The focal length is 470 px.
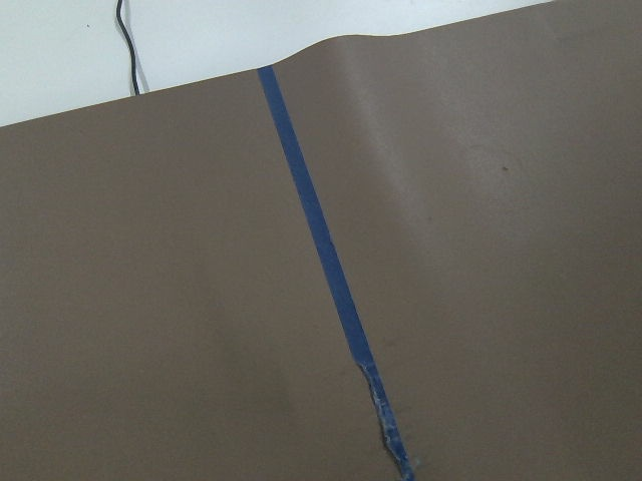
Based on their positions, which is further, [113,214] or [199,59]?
[199,59]

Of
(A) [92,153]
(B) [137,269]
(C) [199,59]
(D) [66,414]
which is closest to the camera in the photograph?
(D) [66,414]

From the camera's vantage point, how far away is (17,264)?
0.25 metres

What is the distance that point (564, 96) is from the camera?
30.8cm

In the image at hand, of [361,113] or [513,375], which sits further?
[361,113]

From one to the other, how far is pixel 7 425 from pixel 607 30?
443 mm

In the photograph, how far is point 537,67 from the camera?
1.037ft

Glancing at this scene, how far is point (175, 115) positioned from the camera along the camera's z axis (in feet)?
0.95

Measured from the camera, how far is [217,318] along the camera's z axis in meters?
0.25

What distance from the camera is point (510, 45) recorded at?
322 mm

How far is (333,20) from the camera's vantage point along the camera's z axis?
1.402 ft

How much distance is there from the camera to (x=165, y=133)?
0.939 ft

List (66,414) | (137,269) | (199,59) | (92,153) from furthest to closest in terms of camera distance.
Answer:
(199,59)
(92,153)
(137,269)
(66,414)

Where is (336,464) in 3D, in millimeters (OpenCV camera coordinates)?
(7, 107, 225)

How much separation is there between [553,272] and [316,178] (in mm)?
146

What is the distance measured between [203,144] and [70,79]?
211 millimetres

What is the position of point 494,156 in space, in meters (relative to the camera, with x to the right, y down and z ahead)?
(0.107, -0.054, 0.289)

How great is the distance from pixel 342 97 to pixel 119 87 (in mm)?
222

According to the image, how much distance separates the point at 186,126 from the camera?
0.946 ft

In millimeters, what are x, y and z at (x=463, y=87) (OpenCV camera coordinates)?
(94, -103, 307)

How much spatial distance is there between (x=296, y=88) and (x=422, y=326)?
16.8 centimetres

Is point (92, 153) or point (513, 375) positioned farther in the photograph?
point (92, 153)

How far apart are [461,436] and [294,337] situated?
0.319ft
